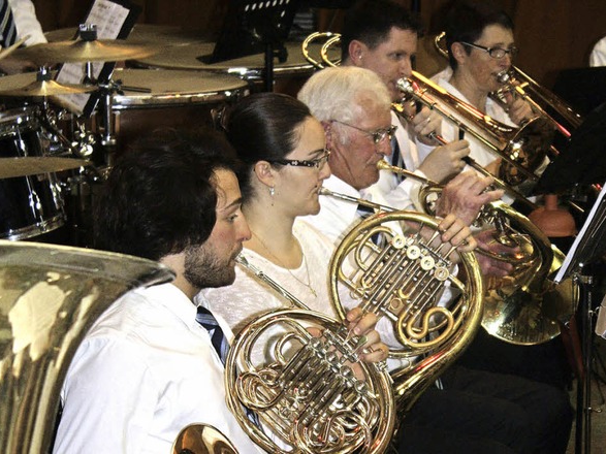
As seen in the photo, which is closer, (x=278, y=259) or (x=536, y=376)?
(x=278, y=259)

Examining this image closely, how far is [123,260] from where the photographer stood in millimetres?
1820

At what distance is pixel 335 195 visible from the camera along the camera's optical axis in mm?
4949

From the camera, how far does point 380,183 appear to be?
6335mm

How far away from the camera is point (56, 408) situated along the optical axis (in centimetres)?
214

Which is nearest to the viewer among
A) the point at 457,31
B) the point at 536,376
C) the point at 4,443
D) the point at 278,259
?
the point at 4,443

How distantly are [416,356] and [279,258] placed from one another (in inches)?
20.0

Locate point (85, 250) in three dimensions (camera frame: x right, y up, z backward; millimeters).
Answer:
(-206, -22, -1813)

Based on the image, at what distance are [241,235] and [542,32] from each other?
815 centimetres

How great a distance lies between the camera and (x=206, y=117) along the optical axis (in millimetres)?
7290

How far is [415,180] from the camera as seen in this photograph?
5.63m

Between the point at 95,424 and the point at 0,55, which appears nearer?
the point at 0,55

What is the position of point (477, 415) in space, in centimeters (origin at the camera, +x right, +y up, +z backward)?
(46, -50, -505)

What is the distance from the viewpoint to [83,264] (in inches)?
71.9

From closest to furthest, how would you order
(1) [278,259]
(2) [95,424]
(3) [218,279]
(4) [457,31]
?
(2) [95,424] < (3) [218,279] < (1) [278,259] < (4) [457,31]

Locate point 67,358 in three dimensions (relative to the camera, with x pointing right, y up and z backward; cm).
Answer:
(-25, -14, -206)

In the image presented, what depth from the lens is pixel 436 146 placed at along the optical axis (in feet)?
21.5

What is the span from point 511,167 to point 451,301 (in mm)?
1201

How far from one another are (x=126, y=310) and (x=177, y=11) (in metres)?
8.87

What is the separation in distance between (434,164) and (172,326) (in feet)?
8.20

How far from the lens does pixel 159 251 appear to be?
3.64 meters

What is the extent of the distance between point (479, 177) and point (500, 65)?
2.15 metres

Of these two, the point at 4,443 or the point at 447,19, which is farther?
the point at 447,19
